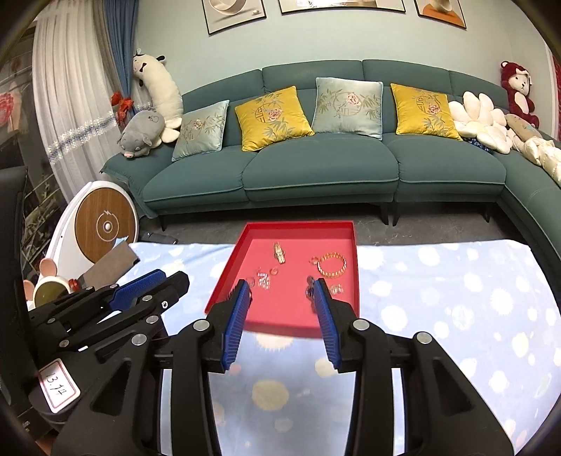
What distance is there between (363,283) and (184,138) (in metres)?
1.448

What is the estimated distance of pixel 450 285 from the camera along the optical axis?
1.007 feet

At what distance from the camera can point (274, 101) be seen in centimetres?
117.6

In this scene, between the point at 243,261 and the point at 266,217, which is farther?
the point at 266,217

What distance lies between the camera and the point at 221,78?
138.2cm

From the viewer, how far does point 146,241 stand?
1258 mm

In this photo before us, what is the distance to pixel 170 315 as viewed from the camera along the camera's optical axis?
375 mm

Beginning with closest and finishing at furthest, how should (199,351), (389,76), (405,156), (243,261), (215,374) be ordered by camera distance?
1. (199,351)
2. (215,374)
3. (243,261)
4. (405,156)
5. (389,76)

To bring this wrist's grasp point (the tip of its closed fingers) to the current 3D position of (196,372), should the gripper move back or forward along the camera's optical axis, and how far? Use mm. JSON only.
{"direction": "back", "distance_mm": 77}

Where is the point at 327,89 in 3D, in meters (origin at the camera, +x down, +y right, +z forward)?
(-0.837, 0.284, 1.101)

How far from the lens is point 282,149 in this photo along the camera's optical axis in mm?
1064

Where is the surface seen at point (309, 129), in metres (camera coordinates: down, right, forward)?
(-0.573, 0.164, 1.166)

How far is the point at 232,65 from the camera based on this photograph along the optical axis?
1.311m

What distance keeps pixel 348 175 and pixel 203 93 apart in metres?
1.354

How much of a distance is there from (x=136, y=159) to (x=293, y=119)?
103.2 centimetres

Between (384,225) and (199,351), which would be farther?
(384,225)

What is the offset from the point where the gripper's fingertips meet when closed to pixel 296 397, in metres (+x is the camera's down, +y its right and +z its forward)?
(0.199, 0.020, 0.101)

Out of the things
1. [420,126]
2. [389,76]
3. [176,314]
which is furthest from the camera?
[389,76]

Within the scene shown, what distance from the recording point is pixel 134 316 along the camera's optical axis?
0.087 metres

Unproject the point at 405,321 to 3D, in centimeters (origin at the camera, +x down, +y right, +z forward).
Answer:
(15.4, 20.2, 28.5)

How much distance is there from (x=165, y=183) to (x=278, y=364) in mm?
1156

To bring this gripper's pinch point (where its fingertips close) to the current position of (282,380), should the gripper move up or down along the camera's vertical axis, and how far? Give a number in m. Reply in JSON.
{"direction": "down", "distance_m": 0.185}

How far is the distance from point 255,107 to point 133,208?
1.009 m

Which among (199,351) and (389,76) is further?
(389,76)

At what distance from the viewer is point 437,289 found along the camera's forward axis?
0.310m

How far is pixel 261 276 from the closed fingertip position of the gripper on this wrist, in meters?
0.308

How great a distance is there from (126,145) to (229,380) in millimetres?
1391
